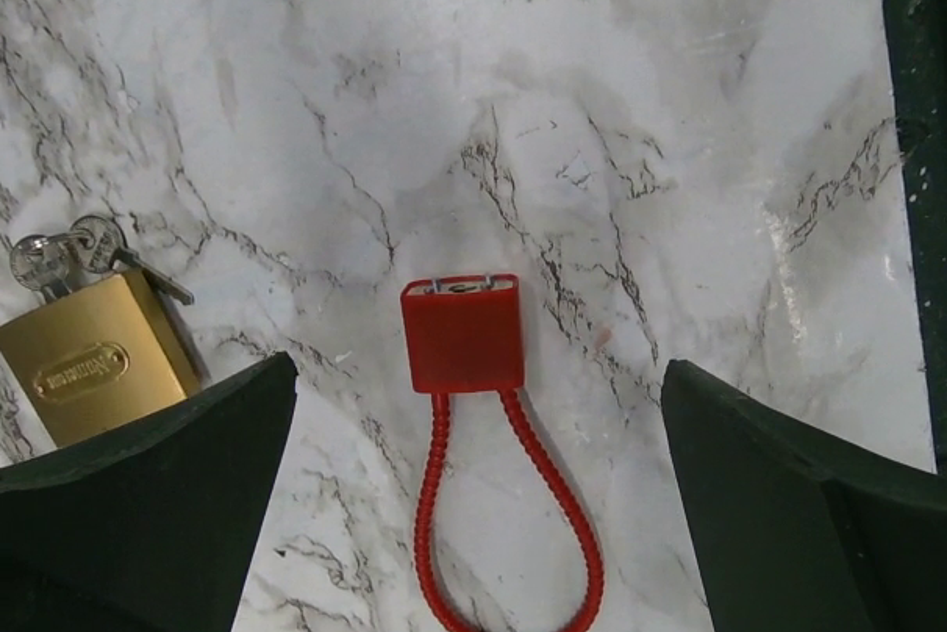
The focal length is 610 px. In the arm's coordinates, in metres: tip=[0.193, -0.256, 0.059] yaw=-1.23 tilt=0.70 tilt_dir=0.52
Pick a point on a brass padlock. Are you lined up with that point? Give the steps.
Brass padlock: pixel (99, 359)
Spot straight below the gripper: (494, 350)
Offset right in the picture ≈ -0.128 m
Offset up in the picture ≈ -0.008 m
Picture right, in the arm's axes = (cos(yaw), sin(yaw)) = (cos(-1.23), sin(-1.23)) = (0.334, -0.942)
Picture up, in the arm's axes = (-sin(yaw), cos(yaw)) = (0.942, 0.334)
Move = offset right × picture right + offset up × picture up = -0.128 × (0.334, -0.942) + (-0.008) × (0.942, 0.334) = (-0.050, 0.118) m
New position = tip + move = (0.193, -0.256) + (-0.050, 0.118) = (0.143, -0.138) m
Length of the move = √((-0.050)² + 0.118²) = 0.128 m
Lined up (within 0.02 m)? 0.128 ≥ 0.02, so no
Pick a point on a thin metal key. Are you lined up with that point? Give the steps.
Thin metal key: pixel (39, 260)
Spot straight below the gripper: (494, 350)
Offset right in the picture ≈ -0.156 m
Offset up in the picture ≈ 0.021 m
Picture right, in the arm's axes = (cos(yaw), sin(yaw)) = (cos(-1.23), sin(-1.23)) = (0.334, -0.942)
Picture up, in the arm's axes = (-sin(yaw), cos(yaw)) = (0.942, 0.334)
Move = offset right × picture right + offset up × picture up = -0.156 × (0.334, -0.942) + 0.021 × (0.942, 0.334) = (-0.032, 0.154) m
New position = tip + move = (0.193, -0.256) + (-0.032, 0.154) = (0.161, -0.102) m
Length of the move = √((-0.032)² + 0.154²) = 0.157 m
Lined up (within 0.02 m)? 0.157 ≥ 0.02, so no
